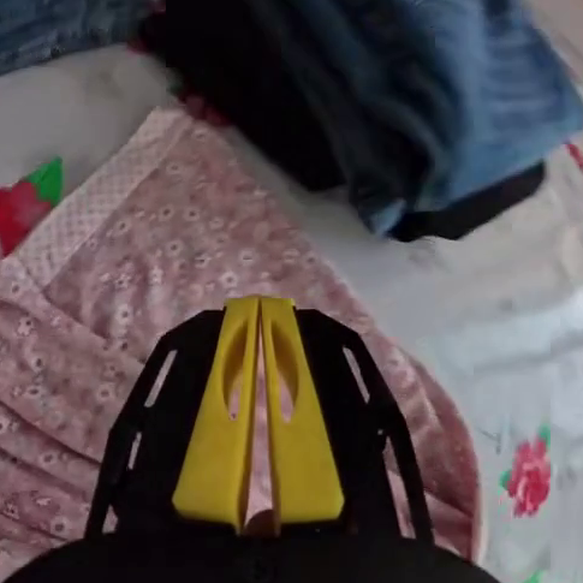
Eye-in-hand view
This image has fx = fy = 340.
the spot at pixel x=107, y=170 camera distance: 0.23 m
the spot at pixel x=42, y=69 camera distance: 0.25 m
the spot at pixel x=159, y=78 camera distance: 0.28 m
the spot at pixel x=132, y=213 camera distance: 0.23 m
